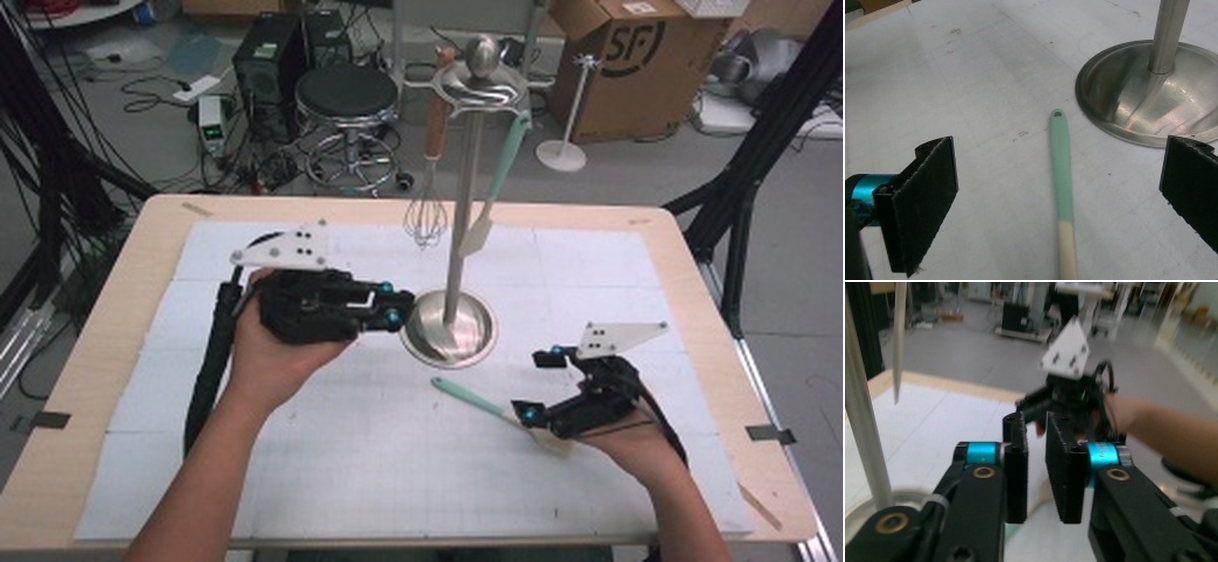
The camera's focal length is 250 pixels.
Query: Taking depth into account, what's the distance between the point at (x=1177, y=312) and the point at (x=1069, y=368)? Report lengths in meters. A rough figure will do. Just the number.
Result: 6.0
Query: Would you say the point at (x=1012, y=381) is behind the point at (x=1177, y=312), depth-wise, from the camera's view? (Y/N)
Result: N
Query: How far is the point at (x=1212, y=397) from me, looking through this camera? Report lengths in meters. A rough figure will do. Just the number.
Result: 2.5
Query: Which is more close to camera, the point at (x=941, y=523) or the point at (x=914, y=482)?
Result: point at (x=941, y=523)
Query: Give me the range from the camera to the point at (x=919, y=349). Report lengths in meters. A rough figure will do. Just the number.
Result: 2.5
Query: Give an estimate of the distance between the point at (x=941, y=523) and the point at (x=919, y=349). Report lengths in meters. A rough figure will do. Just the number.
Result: 2.8
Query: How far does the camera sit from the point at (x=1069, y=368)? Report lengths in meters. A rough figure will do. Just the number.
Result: 0.3
